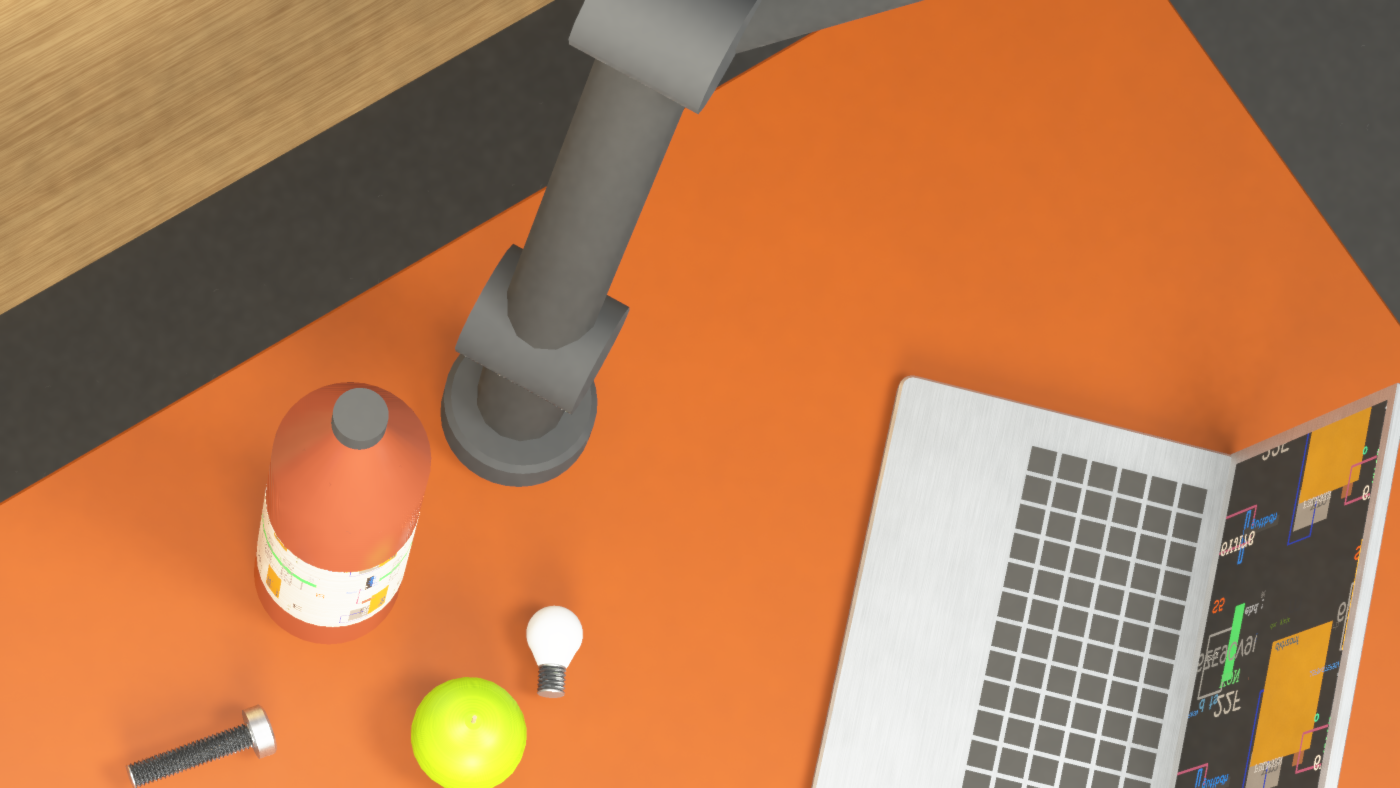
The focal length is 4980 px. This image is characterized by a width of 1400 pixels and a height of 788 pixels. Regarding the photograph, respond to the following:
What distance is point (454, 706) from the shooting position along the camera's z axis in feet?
9.48

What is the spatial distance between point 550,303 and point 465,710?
0.26 metres

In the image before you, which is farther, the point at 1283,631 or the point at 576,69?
the point at 576,69

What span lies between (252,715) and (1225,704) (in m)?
0.57

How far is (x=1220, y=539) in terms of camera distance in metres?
3.03

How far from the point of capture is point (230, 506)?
297.2 centimetres

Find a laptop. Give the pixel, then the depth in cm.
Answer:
[1107, 601], 301.1 cm

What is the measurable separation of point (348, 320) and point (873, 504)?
337mm

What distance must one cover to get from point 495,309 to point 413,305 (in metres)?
0.21

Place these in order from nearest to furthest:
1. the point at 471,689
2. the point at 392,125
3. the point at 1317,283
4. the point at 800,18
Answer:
the point at 800,18 → the point at 471,689 → the point at 1317,283 → the point at 392,125

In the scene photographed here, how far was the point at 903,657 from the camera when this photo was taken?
2.98 meters

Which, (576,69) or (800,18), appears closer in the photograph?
(800,18)

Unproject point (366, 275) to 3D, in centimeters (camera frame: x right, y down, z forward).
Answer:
(-26.2, -9.3, 391.1)

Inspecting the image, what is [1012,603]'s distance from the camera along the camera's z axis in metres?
3.00

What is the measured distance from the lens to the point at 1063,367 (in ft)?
10.07

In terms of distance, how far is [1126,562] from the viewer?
3.02 m

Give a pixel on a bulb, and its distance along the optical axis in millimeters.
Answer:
(553,646), 2941 millimeters

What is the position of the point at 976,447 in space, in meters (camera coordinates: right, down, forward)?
(0.168, 0.033, 3.032)

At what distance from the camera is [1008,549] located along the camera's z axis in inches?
118.67
